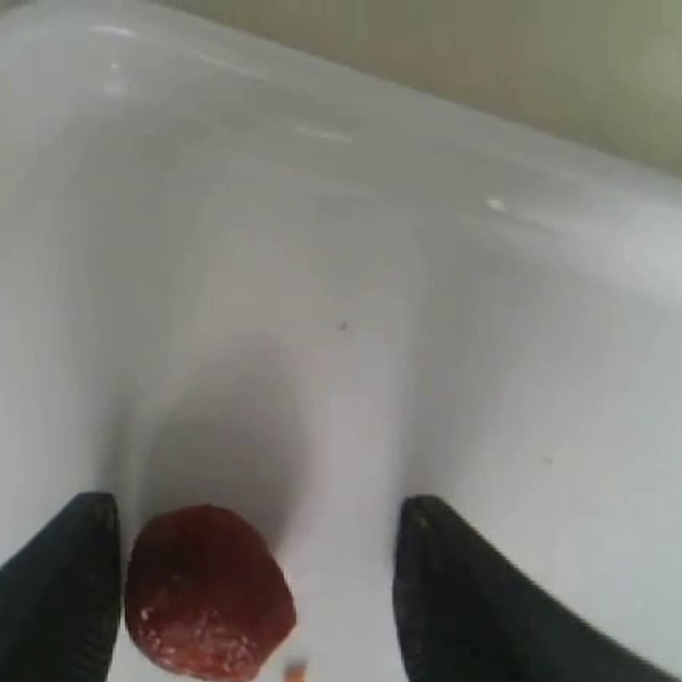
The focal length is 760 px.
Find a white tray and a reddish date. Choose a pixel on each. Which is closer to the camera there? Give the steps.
White tray: at (182, 261), depth ≈ 13.4 cm
Reddish date: at (209, 600), depth ≈ 11.0 cm
Comparison: 11.0 < 13.4
Closer: reddish date
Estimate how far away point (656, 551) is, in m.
0.136
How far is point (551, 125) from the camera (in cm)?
14.7
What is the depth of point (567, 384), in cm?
13.9
